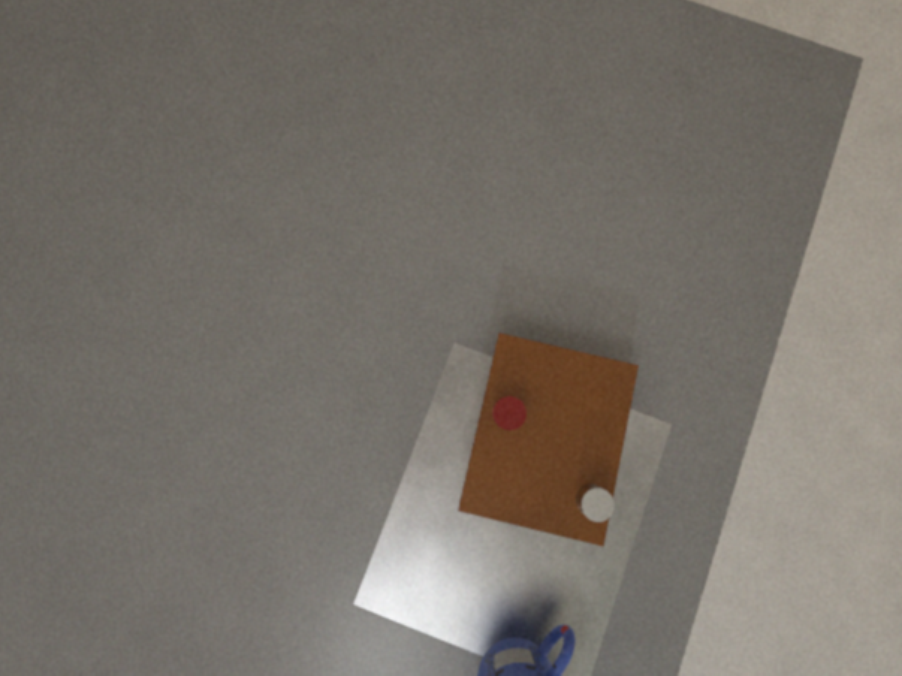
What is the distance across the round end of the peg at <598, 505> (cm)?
around 3 centimetres

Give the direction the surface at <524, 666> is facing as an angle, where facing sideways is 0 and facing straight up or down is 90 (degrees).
around 1°

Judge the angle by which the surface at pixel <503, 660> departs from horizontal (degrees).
around 88°

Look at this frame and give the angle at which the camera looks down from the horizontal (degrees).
around 83°

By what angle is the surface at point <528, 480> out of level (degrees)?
around 0°

